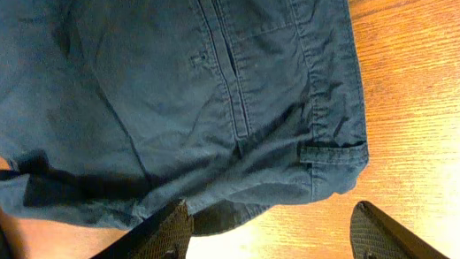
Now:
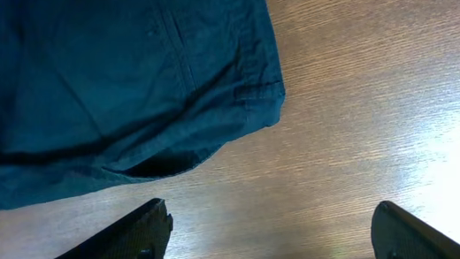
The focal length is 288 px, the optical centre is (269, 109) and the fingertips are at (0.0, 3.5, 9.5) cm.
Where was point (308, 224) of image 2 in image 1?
out of view
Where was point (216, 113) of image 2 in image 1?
[272, 174]
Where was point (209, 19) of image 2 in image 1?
[270, 46]
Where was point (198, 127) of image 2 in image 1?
[249, 186]
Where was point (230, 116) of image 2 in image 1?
[290, 179]
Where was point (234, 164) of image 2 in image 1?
[287, 225]
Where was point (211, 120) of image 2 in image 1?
[266, 180]
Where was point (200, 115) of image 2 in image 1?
[252, 174]
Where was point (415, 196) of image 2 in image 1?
out of view
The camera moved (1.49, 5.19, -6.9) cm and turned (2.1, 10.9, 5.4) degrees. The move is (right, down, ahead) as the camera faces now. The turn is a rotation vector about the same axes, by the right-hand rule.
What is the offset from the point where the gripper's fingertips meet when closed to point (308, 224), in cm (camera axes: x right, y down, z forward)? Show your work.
Match in image 1: out of view, so can't triangulate
Estimated depth ≈ 32.0 cm
Right of the camera = (x − centre x) × depth ÷ focal length = (308 − 269) × 32.0 ÷ 288 = 4.3 cm
Down from the camera = (y − centre y) × depth ÷ focal length = (224 − 109) × 32.0 ÷ 288 = 12.8 cm
Offset = (right, down, depth) − fingertips = (4.3, 12.8, 32.0) − (0.0, 3.5, 9.5) = (4.3, 9.3, 22.5) cm
Between the fingers? no
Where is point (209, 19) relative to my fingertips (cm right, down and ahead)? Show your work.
Match in image 1: (270, 46)
Lens distortion: small
Corrected for the turn = (270, 46) rotated by (-2.1, -10.9, -5.4) degrees = (209, 59)
Shift in y = 59 − 19 = 40 px
Pixels from centre = 59 − 109 = -50 px
Depth = (focal length × move down − pixels from centre × move ahead) ÷ shift = (288 × 5.19 − (-50) × (-6.9)) ÷ 40 = (1494.72 − 345) ÷ 40 = 1149.72 ÷ 40 = 28.7 cm
Right of the camera = (x − centre x) × depth ÷ focal length = (209 − 269) × 28.7 ÷ 288 = -6.0 cm
Down from the camera = (y − centre y) × depth ÷ focal length = (19 − 109) × 28.7 ÷ 288 = -9.0 cm
Offset = (right, down, depth) − fingertips = (-6.0, -9.0, 28.7) − (0.0, 3.5, 9.5) = (-6.0, -12.5, 19.2) cm
Between the fingers? no
